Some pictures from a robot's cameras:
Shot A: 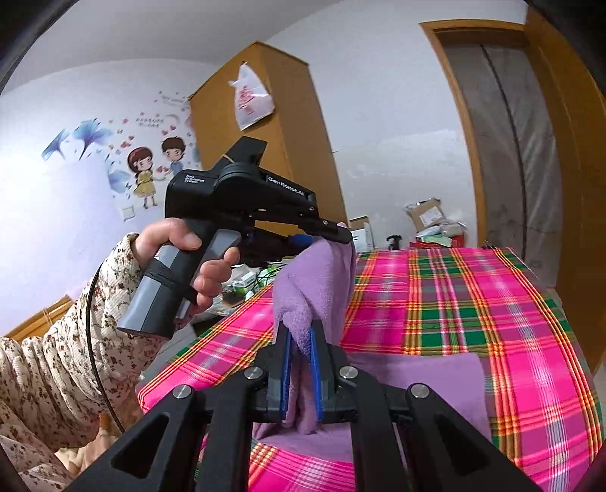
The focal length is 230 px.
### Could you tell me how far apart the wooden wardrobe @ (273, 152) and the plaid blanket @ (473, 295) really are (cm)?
around 117.7 centimeters

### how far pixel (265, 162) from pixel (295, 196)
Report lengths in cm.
around 119.6 centimeters

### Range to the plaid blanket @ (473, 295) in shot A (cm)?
around 38.1 centimeters

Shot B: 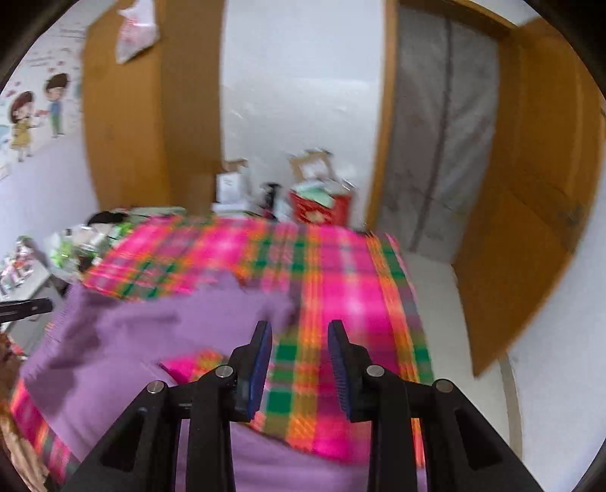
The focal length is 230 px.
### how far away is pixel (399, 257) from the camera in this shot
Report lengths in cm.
around 52.0 centimeters

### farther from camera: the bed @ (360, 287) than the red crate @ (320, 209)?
no

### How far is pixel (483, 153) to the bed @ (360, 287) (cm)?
around 158.3 centimeters

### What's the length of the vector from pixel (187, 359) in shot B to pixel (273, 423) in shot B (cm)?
around 15.8 centimeters

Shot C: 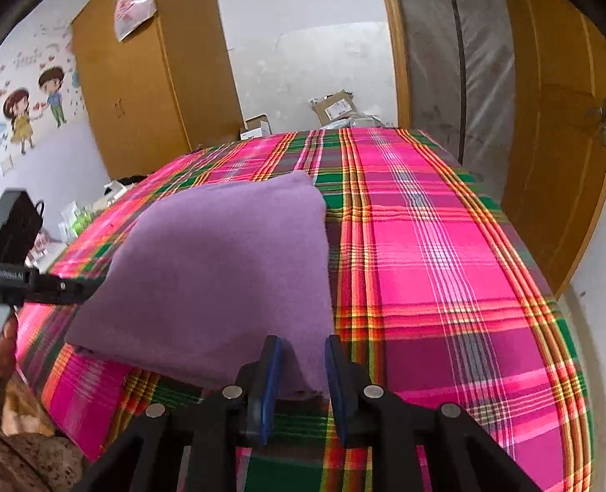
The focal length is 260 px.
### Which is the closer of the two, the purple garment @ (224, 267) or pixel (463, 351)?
pixel (463, 351)

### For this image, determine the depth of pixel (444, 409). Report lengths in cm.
around 5.8 centimeters

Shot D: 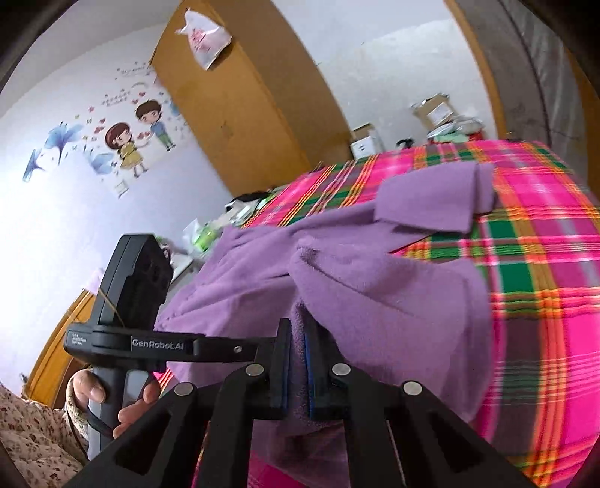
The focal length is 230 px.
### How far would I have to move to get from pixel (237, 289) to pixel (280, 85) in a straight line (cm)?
around 111.3 centimeters

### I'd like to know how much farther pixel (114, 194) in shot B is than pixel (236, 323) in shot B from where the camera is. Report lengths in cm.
around 77.5 centimeters

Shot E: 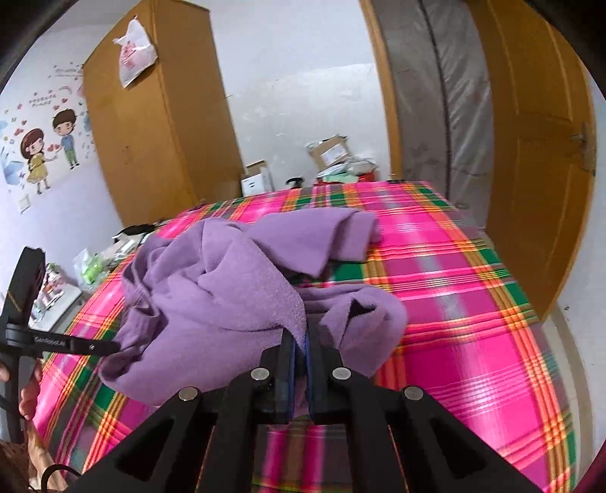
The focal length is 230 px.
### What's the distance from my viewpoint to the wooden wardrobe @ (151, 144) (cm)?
around 89.0 centimeters

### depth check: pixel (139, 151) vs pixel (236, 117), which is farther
pixel (236, 117)

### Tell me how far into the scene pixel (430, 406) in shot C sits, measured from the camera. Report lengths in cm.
around 10.2 centimeters

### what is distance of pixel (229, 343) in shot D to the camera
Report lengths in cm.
around 14.6 centimeters

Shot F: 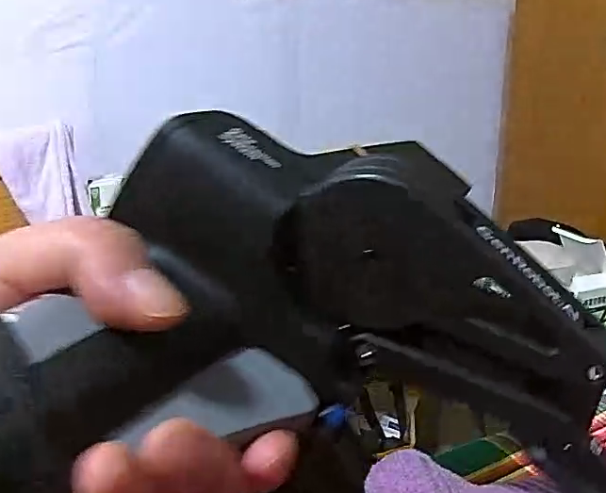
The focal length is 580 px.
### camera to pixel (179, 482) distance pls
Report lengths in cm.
around 10.8 centimeters

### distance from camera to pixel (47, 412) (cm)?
around 9.9 centimeters

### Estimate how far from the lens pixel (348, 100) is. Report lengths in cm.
around 136.4 centimeters

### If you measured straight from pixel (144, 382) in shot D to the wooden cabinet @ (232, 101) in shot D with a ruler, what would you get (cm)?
around 131.7 centimeters

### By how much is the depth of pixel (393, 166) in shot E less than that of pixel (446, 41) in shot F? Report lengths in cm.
18.4 centimeters

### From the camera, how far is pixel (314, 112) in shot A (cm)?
around 137.2 centimeters

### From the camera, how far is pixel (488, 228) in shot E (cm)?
around 135.8 centimeters

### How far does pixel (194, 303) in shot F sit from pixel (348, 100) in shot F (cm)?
around 128.9 centimeters

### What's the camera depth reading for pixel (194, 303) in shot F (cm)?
around 13.4 centimeters

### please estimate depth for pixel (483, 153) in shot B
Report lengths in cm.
around 111.0 centimeters

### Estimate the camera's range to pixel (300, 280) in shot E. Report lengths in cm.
around 27.7 centimeters

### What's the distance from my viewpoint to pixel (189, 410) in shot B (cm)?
around 6.3 centimeters

